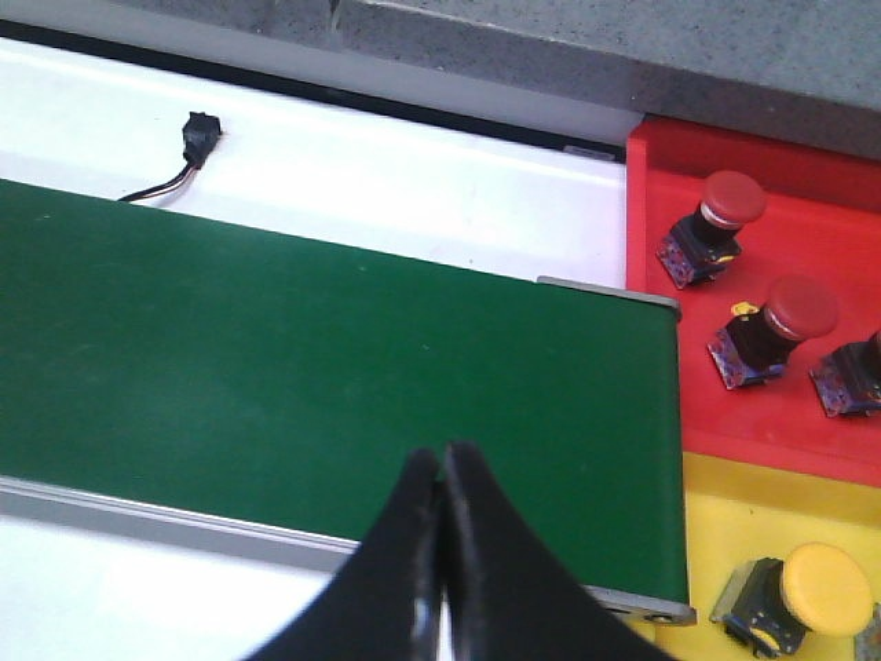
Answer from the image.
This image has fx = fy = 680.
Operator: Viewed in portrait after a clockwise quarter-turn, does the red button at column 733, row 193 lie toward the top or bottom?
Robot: bottom
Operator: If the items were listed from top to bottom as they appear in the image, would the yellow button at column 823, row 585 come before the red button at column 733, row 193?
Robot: no
